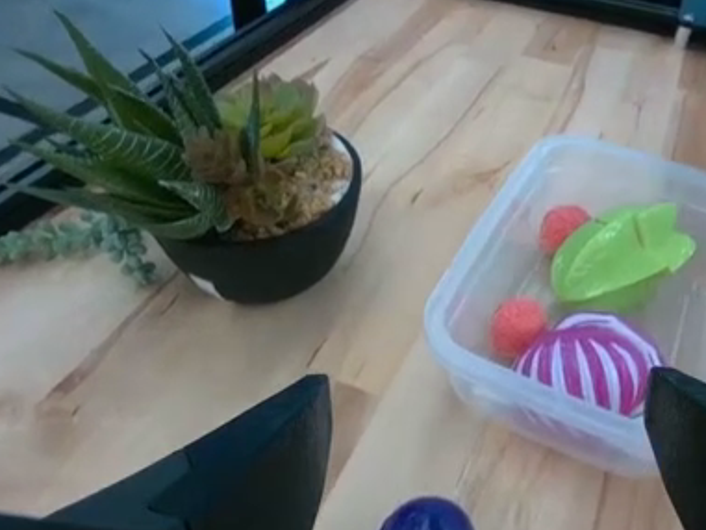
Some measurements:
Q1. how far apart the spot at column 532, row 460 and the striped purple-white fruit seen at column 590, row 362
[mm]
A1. 50 millimetres.

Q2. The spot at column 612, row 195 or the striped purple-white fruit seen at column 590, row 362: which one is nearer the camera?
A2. The striped purple-white fruit seen at column 590, row 362.

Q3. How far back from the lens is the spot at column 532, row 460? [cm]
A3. 23.7 centimetres.

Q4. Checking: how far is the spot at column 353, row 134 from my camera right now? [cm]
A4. 42.2 centimetres.

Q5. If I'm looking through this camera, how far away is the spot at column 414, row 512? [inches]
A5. 7.6 inches.

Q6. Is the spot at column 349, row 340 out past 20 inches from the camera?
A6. No.

